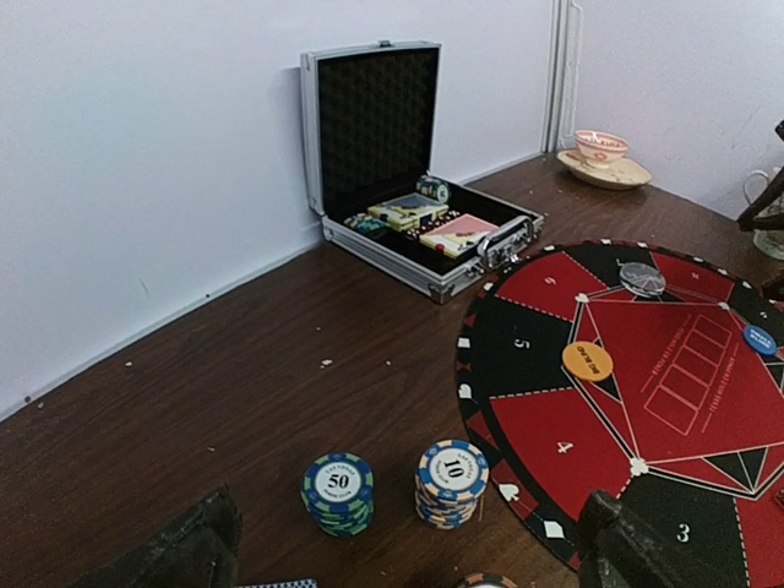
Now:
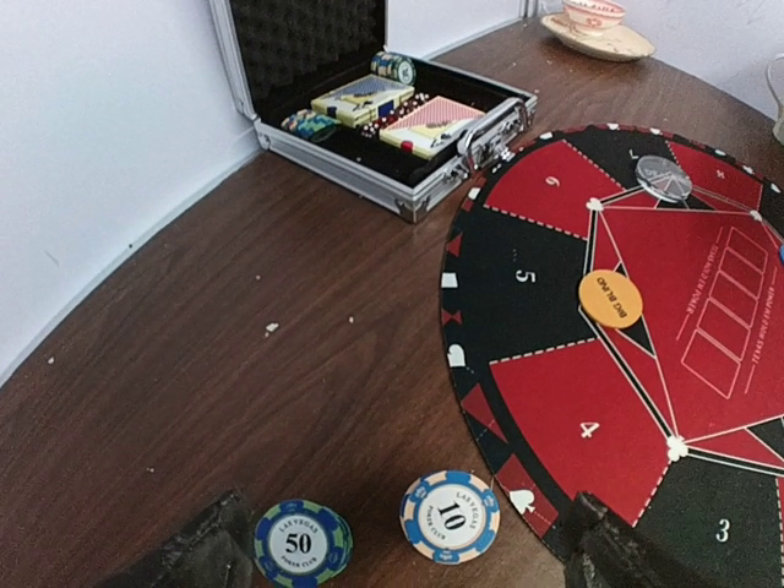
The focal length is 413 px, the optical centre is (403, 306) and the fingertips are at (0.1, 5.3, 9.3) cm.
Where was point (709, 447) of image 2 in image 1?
[668, 469]
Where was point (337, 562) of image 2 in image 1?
[366, 495]
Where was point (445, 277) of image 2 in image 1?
[461, 340]
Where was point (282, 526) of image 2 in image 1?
[328, 469]
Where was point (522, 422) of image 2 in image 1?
[512, 438]
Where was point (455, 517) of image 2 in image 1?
[456, 469]
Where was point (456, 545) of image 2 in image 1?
[455, 488]
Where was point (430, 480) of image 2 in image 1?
[440, 444]
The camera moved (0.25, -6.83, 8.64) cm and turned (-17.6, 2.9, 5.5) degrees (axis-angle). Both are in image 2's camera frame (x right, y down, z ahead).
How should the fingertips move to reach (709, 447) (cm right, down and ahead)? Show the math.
In image 1: (668, 469)
Lens distortion: large, but it mostly cancels out here
Without the rotation = (668, 469) rotated by (17.6, -2.9, -5.5) degrees = (632, 310)
Disparity in y = 310 - 447 = -137 px
Pixels from centre = 310 - 306 = 4 px
Depth = (focal length × move down - pixels from centre × move ahead) / disparity = (413 × (-6.83) - 4 × 8.64) / (-137) = (-2820.79 - 34.56) / (-137) = -2855.35 / (-137) = 20.8 cm
Right of the camera ≈ 20.0 cm
Down from the camera ≈ 9.2 cm
Offset = (right, down, depth) - fingertips = (20.0, 9.2, 20.8) - (0.1, 5.3, 9.3) = (19.9, 3.9, 11.5) cm
Would the fingertips close on that exact spot? no
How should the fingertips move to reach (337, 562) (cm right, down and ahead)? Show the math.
In image 1: (366, 495)
Lens distortion: too large to triangulate
Depth ≈ 14.8 cm
Right of the camera ≈ -2.8 cm
Down from the camera ≈ 10.7 cm
Offset = (right, down, depth) - fingertips = (-2.8, 10.7, 14.8) - (0.1, 5.3, 9.3) = (-2.9, 5.4, 5.5) cm
Would the fingertips close on that exact spot? no
